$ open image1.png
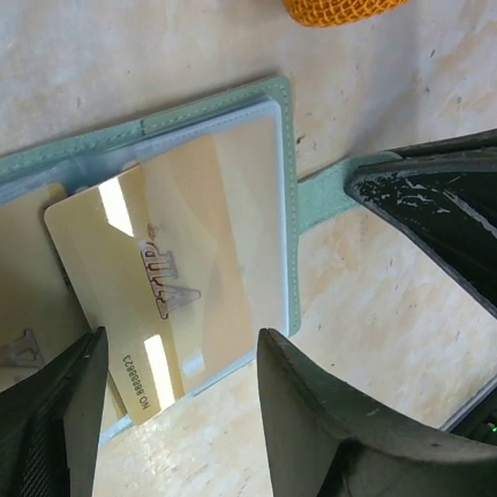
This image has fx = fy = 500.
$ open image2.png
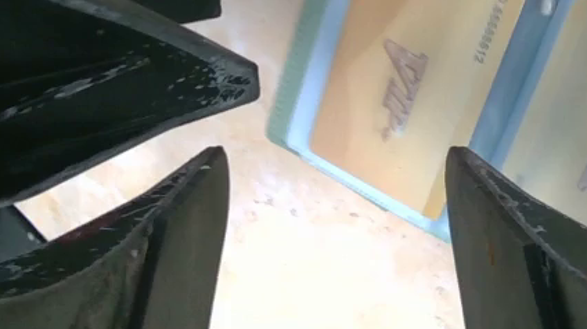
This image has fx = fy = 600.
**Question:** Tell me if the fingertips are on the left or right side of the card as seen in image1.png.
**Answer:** Right.

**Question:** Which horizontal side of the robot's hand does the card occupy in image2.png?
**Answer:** Right.

